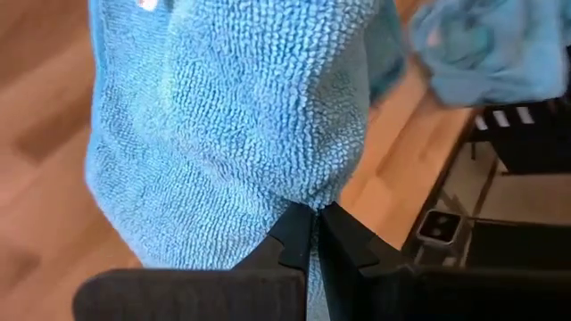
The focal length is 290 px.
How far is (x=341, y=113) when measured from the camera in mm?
99

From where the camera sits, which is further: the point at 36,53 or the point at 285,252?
the point at 36,53

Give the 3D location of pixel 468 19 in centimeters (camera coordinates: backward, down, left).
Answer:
(-31.3, -15.7, -19.9)

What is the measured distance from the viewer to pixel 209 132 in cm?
11.2

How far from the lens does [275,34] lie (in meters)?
0.09

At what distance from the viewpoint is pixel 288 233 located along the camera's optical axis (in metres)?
0.08

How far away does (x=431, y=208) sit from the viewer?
0.38m

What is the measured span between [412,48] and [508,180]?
2643 millimetres

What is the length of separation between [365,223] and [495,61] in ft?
0.75

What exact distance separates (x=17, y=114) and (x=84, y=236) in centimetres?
8.5

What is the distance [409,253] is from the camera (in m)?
0.35

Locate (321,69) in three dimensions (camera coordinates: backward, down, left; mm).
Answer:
(-91, -29, -11)

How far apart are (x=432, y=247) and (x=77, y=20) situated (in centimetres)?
39.4

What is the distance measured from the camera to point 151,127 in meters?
0.14

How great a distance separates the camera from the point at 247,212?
113mm

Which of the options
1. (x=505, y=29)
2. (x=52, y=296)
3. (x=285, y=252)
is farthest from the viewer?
(x=505, y=29)

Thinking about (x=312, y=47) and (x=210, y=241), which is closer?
(x=312, y=47)
